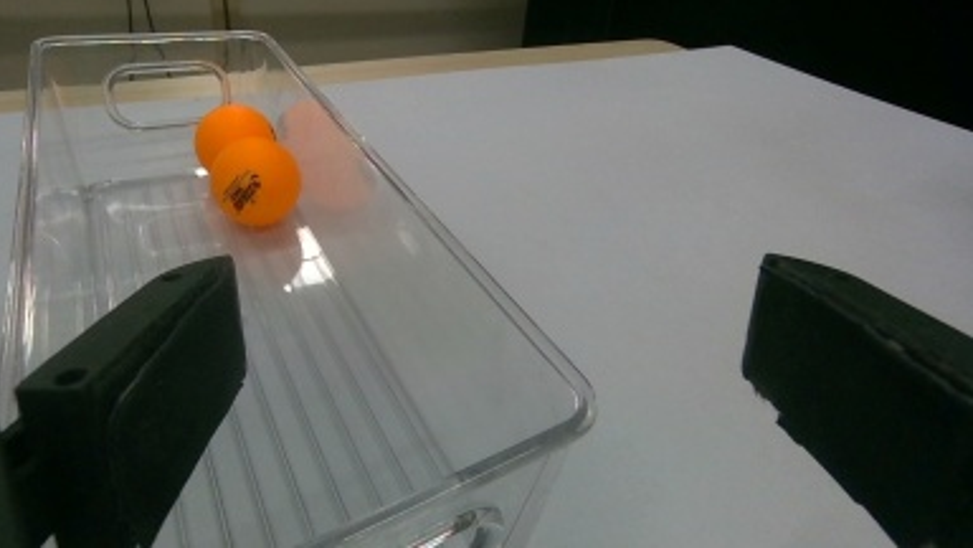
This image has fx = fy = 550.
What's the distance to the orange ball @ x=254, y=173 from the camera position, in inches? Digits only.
9.5

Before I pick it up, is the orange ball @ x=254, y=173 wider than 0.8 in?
yes

